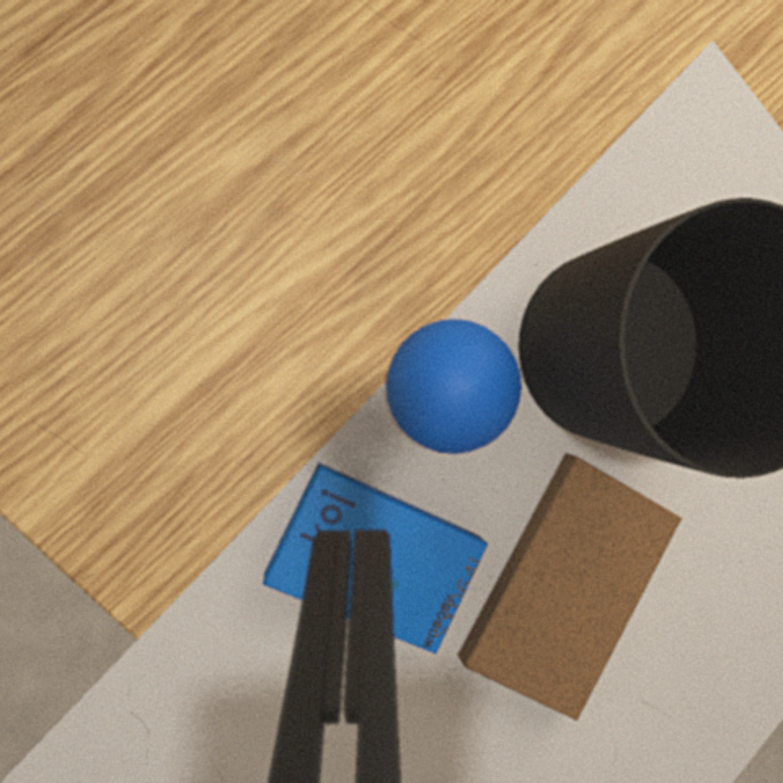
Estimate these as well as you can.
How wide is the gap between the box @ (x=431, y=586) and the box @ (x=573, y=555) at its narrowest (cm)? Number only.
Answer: 1.5
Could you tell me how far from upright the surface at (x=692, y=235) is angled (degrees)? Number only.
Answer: 1
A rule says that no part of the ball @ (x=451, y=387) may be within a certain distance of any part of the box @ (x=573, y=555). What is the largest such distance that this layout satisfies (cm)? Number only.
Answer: 4.2
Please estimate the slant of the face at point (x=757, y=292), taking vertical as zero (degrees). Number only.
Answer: 1
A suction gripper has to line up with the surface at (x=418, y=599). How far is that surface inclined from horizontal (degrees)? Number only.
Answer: 0
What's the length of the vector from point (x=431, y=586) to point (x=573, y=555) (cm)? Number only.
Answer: 6.3
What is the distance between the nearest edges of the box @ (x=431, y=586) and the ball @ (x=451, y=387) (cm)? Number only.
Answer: 2.6
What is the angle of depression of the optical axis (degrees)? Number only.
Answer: 80
